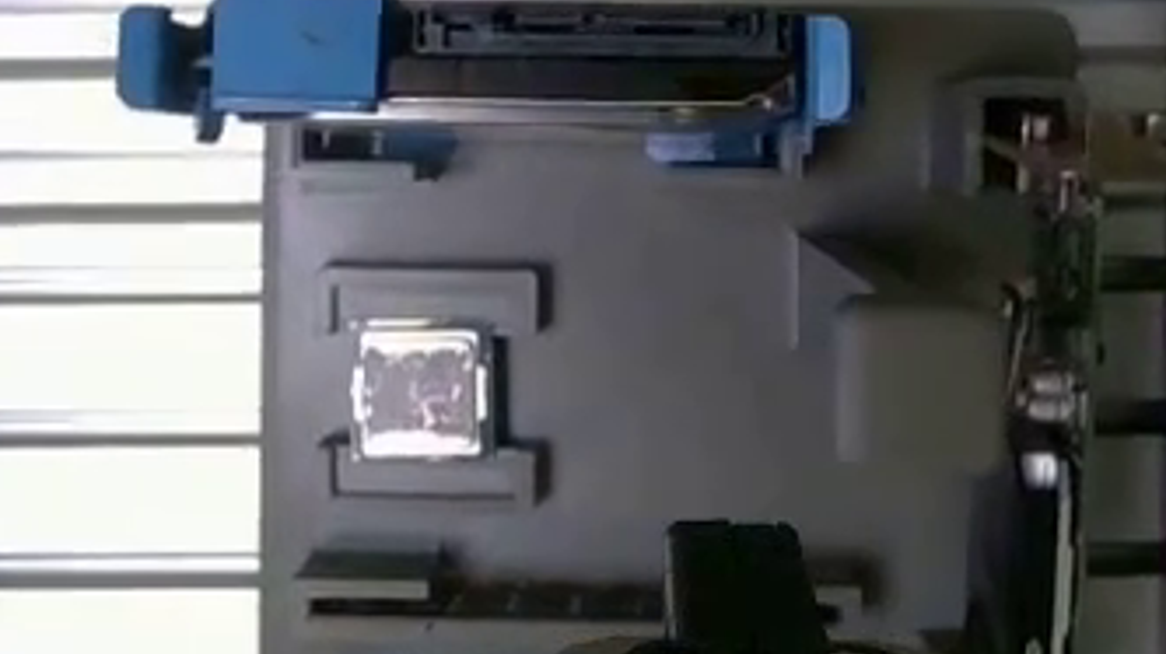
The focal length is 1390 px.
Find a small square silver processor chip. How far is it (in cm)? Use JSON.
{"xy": [418, 372], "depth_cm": 35.7}
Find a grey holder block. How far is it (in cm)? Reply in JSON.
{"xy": [488, 299], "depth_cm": 35.9}
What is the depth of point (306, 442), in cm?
36.7
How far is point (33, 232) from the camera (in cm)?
37.5
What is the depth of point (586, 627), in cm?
35.2
